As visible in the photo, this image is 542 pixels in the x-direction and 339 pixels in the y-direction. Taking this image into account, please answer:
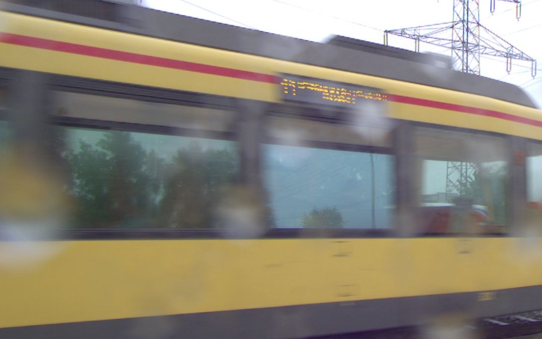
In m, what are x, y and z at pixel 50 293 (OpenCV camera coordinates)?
(-1.71, 0.95, 4.45)

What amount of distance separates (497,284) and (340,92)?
3.03m

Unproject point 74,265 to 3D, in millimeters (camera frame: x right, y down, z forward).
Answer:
(-1548, 749, 4514)

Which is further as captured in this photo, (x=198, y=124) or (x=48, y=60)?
(x=198, y=124)

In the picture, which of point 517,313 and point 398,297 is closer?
point 398,297

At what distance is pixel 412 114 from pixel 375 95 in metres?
0.49

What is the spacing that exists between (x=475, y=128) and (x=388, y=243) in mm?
1879

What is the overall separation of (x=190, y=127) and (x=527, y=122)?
4489 millimetres

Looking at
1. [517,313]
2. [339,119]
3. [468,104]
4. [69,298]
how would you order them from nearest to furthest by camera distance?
[69,298], [339,119], [468,104], [517,313]

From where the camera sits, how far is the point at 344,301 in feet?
17.5

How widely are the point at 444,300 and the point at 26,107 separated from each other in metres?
4.51

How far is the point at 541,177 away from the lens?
6376mm

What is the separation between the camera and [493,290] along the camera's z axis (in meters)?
6.06

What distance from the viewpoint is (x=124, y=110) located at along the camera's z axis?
6.96 meters

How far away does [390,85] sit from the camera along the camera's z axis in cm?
586

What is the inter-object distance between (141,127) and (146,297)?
9.62 ft

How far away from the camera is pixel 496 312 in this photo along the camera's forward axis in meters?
6.04

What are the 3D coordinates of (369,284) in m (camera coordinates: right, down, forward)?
(1.05, 1.18, 5.45)

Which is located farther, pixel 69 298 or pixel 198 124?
pixel 198 124

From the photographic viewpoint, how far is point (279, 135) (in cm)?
769

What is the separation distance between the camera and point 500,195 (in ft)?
20.4

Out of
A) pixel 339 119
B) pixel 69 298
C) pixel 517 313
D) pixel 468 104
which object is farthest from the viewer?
pixel 517 313

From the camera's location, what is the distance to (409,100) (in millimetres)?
5878
